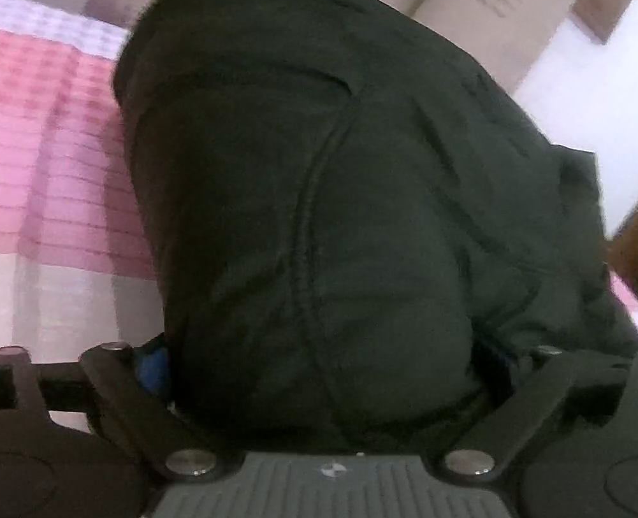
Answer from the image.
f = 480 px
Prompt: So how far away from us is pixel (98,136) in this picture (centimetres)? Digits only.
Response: 31

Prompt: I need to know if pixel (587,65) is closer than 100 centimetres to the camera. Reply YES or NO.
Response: YES

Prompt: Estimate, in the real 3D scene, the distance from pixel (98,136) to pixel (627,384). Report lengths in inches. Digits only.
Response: 13

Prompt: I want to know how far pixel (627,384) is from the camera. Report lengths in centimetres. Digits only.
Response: 8

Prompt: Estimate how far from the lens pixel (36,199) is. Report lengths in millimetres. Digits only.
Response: 230

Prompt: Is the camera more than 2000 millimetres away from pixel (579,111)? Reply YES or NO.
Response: NO

